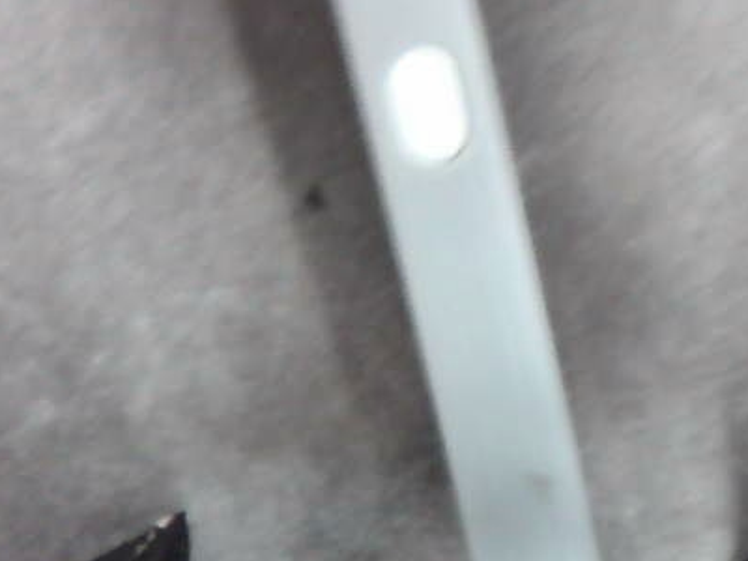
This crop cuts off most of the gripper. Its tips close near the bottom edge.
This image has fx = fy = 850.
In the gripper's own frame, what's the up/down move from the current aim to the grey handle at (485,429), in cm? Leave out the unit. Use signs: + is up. 2.1
